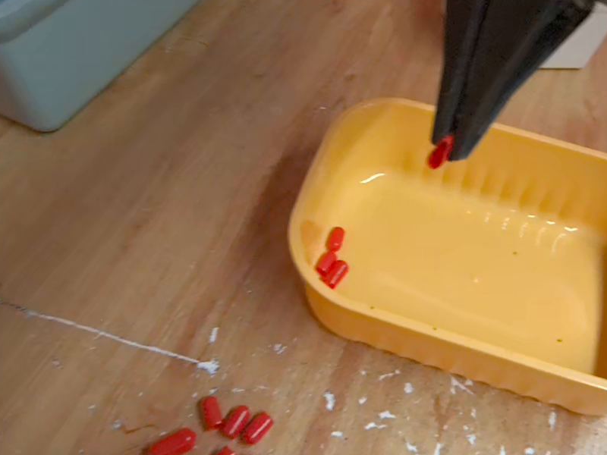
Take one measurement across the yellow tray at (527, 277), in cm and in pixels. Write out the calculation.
Real size ~ 16.8 cm
Opposite edges: (472, 378), (546, 138)
Size in pixels = sqrt((546 - 472)**2 + (378 - 138)**2) = 251 px
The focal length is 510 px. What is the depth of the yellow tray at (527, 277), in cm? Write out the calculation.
Distance = focal length * real size / size in pixels = 510 * 16.8 / 251 = 34.1 cm
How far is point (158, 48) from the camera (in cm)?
46.7
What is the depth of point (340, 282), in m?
0.35
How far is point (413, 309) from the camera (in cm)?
34.9
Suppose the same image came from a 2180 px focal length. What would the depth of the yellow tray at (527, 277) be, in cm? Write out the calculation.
Distance = focal length * real size / size in pixels = 2180 * 16.8 / 251 = 145.9 cm
